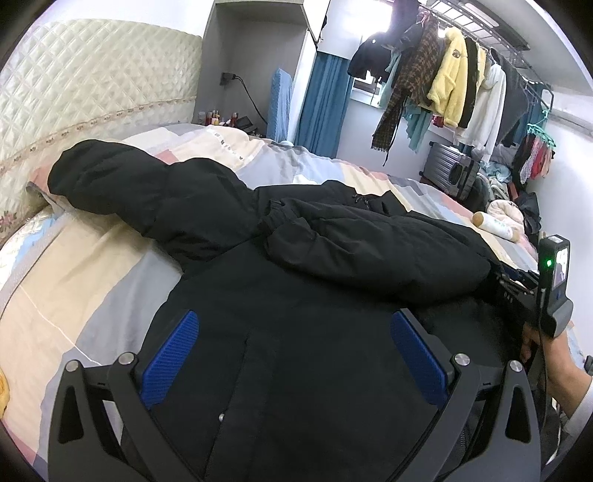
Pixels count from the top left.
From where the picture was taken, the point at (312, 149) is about 2.02 m away.
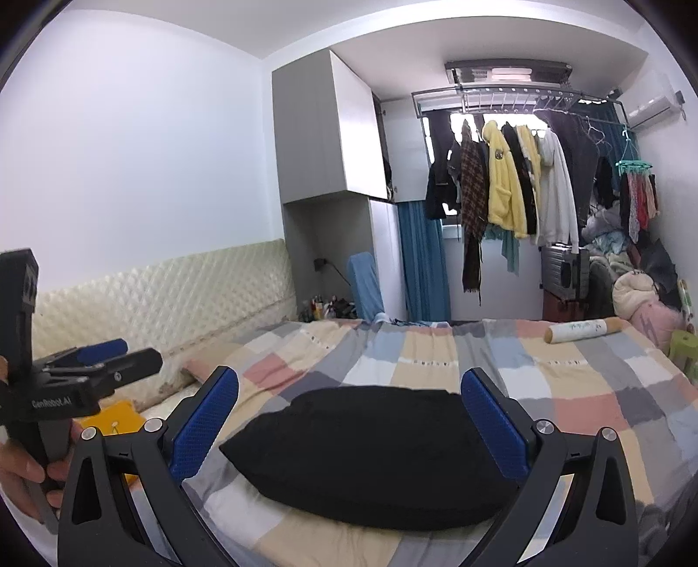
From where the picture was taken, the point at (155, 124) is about 0.83 m away.
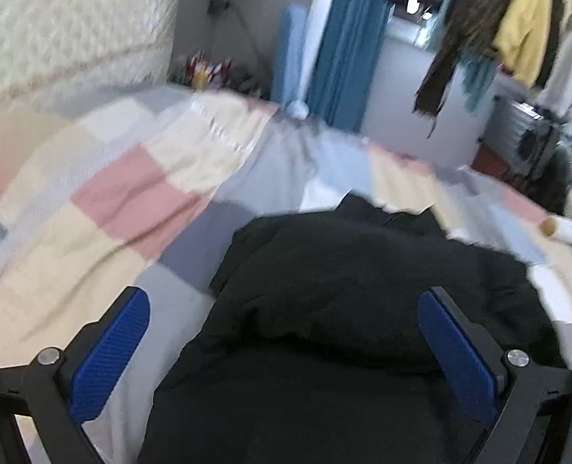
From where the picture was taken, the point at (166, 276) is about 0.40 m away.
